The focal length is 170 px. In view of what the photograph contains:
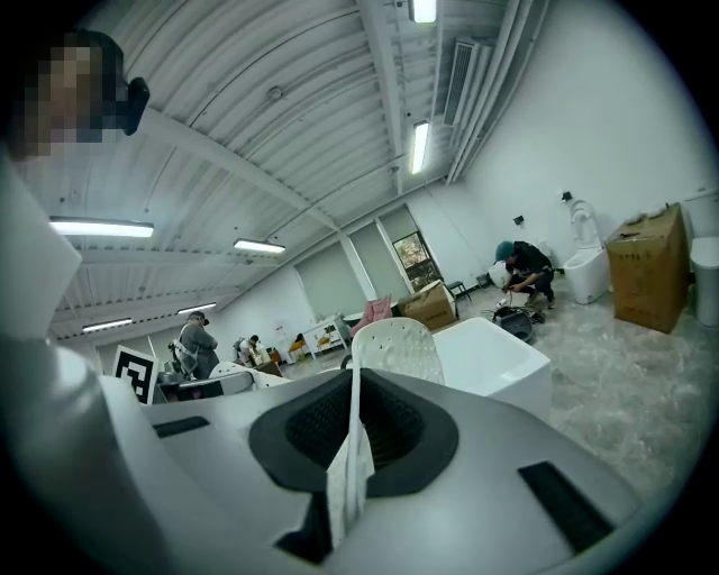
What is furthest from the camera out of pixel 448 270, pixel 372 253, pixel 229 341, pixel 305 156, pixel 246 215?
pixel 229 341

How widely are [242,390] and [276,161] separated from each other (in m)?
2.373

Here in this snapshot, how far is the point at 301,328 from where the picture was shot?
4.661m

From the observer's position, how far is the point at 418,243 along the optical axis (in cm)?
402.0

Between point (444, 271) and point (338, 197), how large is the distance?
2.873 m

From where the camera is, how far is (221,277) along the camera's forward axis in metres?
3.778

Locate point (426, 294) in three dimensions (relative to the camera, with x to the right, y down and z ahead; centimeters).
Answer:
(118.0, 14.8, 268.8)

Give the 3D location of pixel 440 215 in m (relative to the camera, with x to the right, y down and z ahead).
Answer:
(2.038, -1.689, 3.612)

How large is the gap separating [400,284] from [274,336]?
411.7cm

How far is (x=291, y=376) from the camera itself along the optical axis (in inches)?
140.14

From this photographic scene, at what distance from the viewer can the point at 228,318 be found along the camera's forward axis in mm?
5060

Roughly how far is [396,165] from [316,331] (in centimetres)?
395.3

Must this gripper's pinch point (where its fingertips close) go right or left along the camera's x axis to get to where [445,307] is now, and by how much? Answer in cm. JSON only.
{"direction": "right", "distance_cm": 145.3}

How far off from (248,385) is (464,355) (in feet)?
3.285

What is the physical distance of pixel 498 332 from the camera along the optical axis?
2.505ft

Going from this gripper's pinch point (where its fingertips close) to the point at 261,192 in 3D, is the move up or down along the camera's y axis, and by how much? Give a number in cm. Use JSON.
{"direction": "up", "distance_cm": 137.2}

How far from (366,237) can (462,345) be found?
3.771 metres

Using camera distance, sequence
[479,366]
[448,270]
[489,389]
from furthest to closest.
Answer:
1. [448,270]
2. [479,366]
3. [489,389]

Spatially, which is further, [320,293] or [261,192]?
[320,293]

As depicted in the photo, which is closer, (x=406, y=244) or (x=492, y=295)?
(x=492, y=295)

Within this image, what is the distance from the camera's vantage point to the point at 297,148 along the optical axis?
1646 mm

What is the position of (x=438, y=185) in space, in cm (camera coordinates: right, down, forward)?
(203.2, -244.1, 353.6)

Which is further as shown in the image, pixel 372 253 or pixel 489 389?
pixel 372 253

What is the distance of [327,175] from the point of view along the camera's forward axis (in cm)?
237.1

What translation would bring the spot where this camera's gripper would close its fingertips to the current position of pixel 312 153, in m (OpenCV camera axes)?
(-0.537, -1.759, 1.711)

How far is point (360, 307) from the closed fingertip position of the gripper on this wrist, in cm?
426.9

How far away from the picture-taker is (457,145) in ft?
7.548
